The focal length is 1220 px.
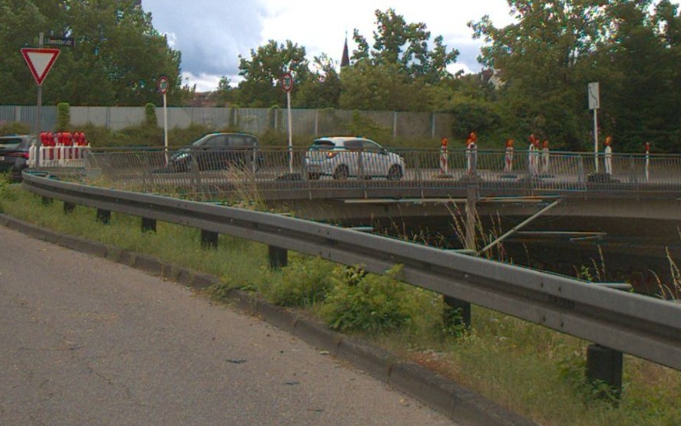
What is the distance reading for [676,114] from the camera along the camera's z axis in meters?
62.7

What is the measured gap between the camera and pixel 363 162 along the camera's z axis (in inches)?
1645

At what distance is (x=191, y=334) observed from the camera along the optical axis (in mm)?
9757

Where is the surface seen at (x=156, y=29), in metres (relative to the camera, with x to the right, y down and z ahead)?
(-11.11, -10.53, 72.33)

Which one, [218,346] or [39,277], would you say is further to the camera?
[39,277]

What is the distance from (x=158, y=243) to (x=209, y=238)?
2.65 feet

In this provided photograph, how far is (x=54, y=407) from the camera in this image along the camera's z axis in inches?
277

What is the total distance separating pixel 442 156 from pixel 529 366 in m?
40.6

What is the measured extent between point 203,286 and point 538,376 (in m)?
5.47

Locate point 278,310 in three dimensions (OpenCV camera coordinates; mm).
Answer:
(-538, 792, 10476)

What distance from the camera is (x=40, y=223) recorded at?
18267mm

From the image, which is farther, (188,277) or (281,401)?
(188,277)

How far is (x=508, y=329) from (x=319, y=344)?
5.18ft

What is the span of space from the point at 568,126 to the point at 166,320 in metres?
51.5

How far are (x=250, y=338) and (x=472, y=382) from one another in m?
2.65

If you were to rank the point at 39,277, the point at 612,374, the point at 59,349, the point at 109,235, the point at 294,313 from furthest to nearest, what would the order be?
the point at 109,235, the point at 39,277, the point at 294,313, the point at 59,349, the point at 612,374

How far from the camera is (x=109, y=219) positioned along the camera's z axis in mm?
17901

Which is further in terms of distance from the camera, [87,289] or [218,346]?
[87,289]

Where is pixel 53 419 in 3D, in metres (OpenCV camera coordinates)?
(-1.64, 1.13, 6.92)

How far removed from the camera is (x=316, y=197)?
37.9 meters

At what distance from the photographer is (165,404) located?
23.6 ft

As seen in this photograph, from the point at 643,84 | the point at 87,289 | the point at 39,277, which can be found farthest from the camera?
the point at 643,84

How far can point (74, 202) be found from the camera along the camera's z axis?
755 inches
